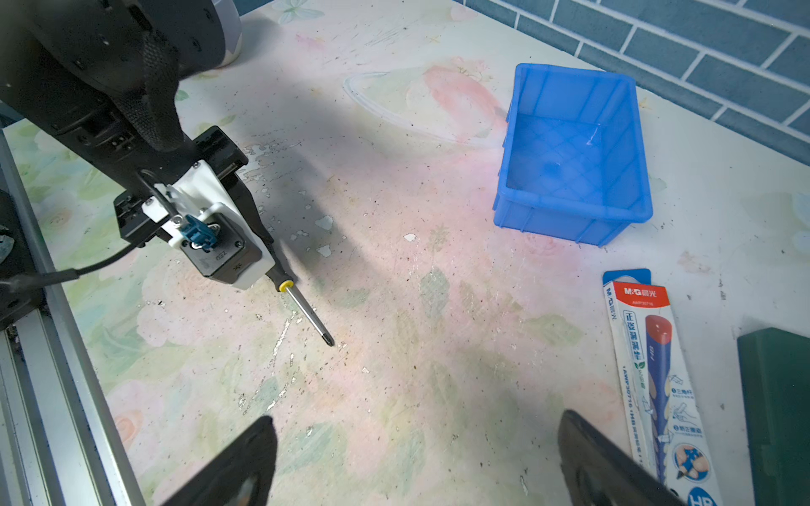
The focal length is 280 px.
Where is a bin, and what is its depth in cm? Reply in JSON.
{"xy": [569, 222], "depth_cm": 28.3}
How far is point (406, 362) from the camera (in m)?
0.26
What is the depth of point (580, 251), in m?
0.30
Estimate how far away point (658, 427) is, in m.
0.23
